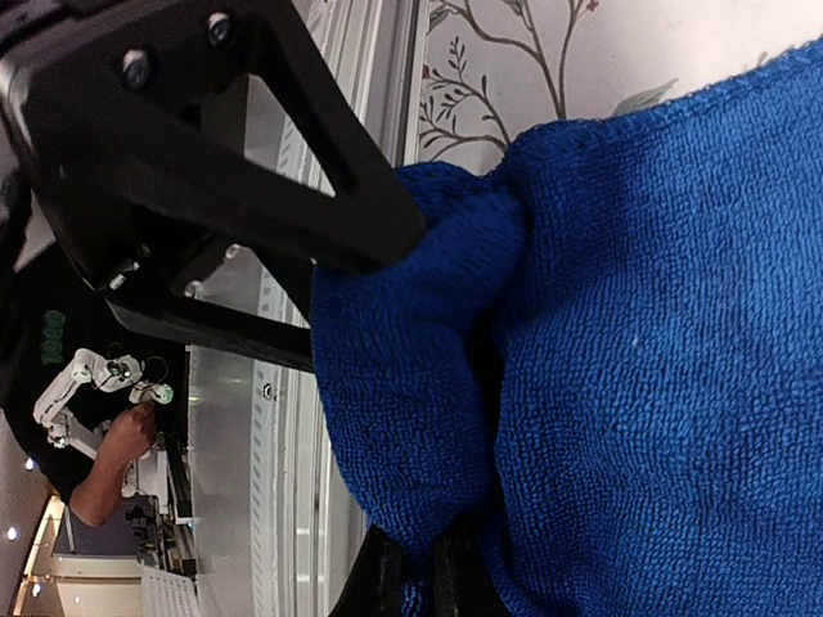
Say the depth of the plain royal blue terry towel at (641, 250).
[1] 14.9 cm
[2] 7.2 cm
2
What is the up/down distance the TCP must travel in the tool frame to align with the plain royal blue terry towel?
[1] 6.6 cm down
[2] 6.6 cm up
2
how much left or right till im lined up with the plain royal blue terry towel
[1] 4.0 cm right
[2] 4.0 cm left
1
